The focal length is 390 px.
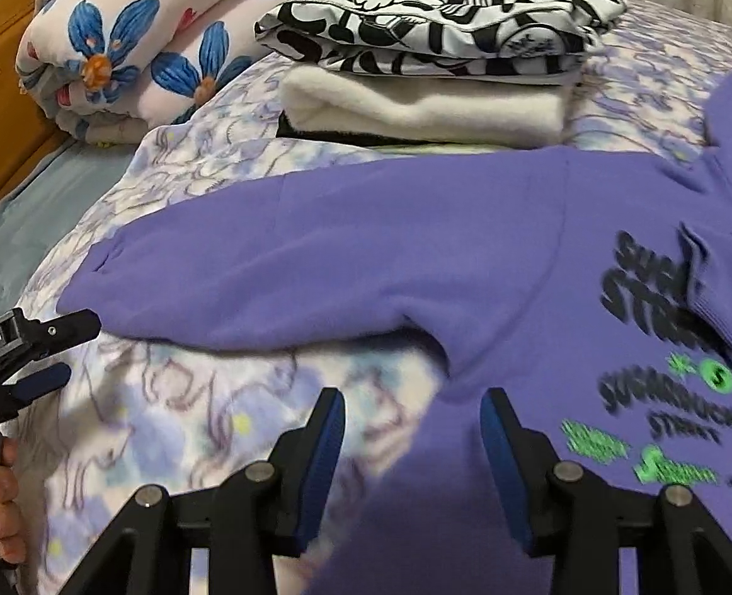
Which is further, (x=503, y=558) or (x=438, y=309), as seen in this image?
(x=438, y=309)

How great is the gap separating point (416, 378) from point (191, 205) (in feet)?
0.821

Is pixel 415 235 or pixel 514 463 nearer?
pixel 514 463

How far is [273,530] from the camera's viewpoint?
6.5 cm

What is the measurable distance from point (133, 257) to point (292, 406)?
209 millimetres

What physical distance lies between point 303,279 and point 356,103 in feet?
0.600

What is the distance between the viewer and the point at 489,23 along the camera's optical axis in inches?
8.61

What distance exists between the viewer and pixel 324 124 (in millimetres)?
344

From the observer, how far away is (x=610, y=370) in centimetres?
15.9

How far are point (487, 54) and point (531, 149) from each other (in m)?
0.085

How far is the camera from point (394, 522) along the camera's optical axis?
14.4 centimetres

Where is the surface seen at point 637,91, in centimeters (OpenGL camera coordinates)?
(30.4, 24.3, -31.6)

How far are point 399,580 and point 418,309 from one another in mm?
124

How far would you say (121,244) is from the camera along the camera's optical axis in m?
0.314

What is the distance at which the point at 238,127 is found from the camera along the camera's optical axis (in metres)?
0.420

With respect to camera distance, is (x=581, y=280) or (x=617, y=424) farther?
(x=581, y=280)

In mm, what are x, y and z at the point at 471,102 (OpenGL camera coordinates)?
(79, 154, -268)

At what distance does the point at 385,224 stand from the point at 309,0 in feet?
0.702

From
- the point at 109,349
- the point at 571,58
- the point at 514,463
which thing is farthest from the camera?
the point at 109,349

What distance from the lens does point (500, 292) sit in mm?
190

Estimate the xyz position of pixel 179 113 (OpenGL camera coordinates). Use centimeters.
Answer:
(-30.0, 28.3, -50.7)

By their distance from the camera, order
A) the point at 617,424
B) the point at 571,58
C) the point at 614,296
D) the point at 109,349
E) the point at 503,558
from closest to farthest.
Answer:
the point at 503,558 → the point at 617,424 → the point at 614,296 → the point at 571,58 → the point at 109,349

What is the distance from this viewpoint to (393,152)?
0.324 meters
